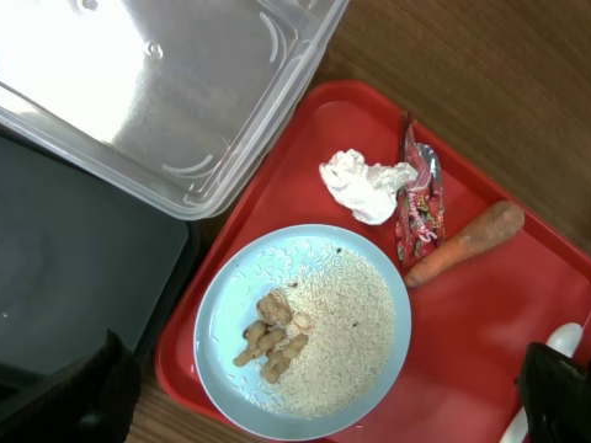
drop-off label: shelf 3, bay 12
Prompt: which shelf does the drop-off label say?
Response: shelf 3

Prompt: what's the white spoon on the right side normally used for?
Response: scooping or eating food

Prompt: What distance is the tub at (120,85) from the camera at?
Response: Approx. 30.8 centimetres

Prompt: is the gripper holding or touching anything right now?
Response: It doesn't appear to be holding anything; the dark fingers are wide apart at the lower corners.

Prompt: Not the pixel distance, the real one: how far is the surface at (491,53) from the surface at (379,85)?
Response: Approx. 12.6 centimetres

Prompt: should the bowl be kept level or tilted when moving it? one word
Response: Level

